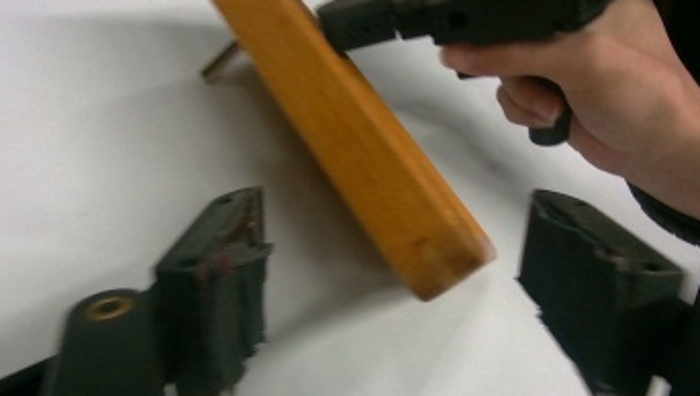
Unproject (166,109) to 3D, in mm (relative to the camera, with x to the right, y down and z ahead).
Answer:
(-83, -40, 201)

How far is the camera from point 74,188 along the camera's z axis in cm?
16.2

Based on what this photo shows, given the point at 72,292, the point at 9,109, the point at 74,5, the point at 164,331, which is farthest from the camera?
the point at 74,5

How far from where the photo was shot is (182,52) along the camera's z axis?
0.23m

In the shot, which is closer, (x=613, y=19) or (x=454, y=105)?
(x=613, y=19)

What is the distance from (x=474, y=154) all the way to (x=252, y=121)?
15.1 cm

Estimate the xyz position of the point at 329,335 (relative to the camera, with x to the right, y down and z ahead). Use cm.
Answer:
(-0.8, 5.5, 17.4)

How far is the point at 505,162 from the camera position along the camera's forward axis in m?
0.31

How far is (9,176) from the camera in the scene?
0.15m

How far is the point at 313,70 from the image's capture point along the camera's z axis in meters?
0.17

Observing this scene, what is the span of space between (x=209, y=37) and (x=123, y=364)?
0.723 ft

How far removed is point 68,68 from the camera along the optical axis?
0.623ft

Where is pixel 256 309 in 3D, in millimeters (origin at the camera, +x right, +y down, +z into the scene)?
(-18, 22, 86)

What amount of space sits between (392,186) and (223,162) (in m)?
0.09

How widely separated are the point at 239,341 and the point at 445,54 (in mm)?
173

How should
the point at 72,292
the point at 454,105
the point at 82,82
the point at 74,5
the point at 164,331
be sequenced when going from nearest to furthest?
the point at 164,331 < the point at 72,292 < the point at 82,82 < the point at 74,5 < the point at 454,105

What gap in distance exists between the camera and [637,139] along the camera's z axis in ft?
0.68

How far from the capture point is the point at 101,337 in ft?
0.20

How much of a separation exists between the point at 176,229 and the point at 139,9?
0.13m

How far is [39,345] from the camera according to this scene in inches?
5.13

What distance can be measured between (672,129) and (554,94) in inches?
2.12

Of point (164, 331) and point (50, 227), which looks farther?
point (50, 227)
